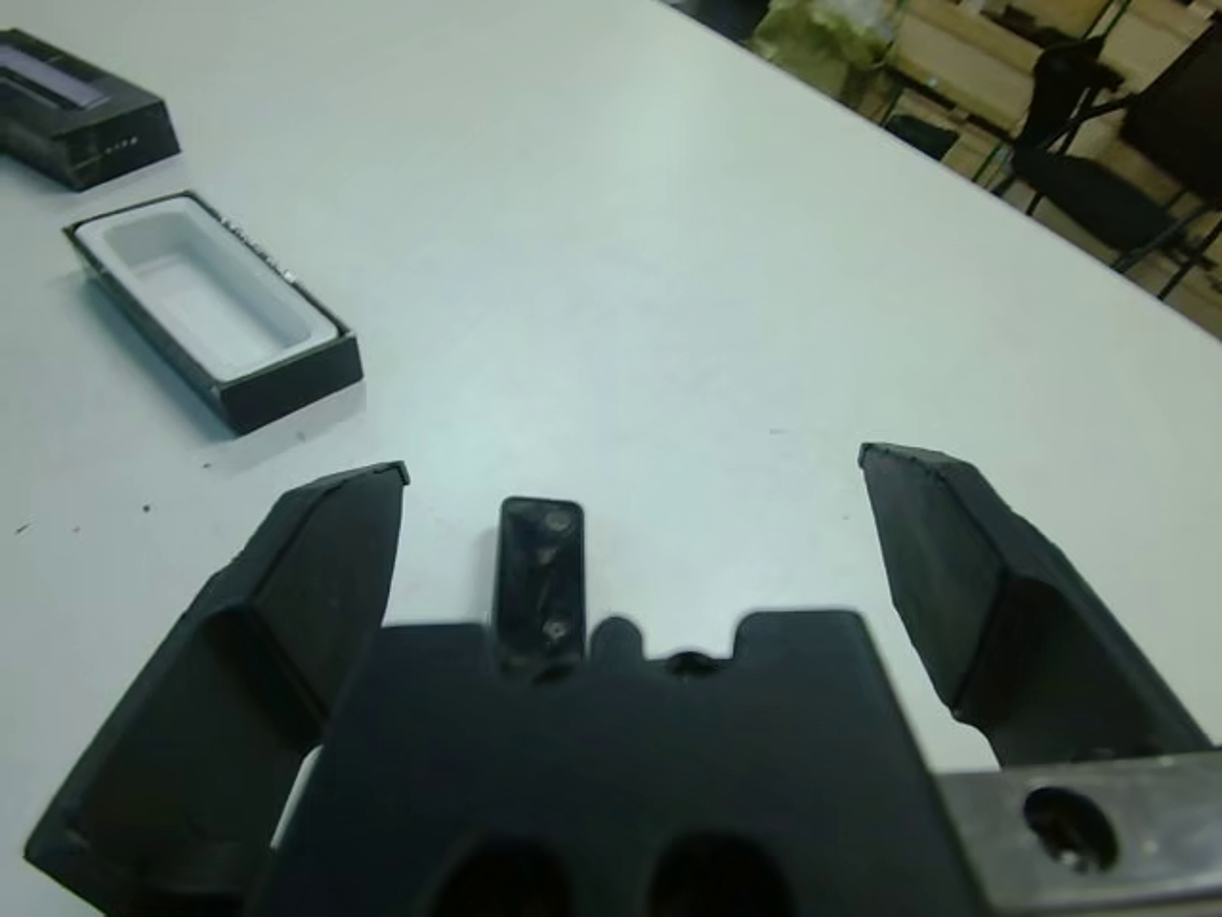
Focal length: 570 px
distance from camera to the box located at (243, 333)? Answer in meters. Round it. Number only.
0.22
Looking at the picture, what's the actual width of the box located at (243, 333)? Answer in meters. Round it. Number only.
0.05
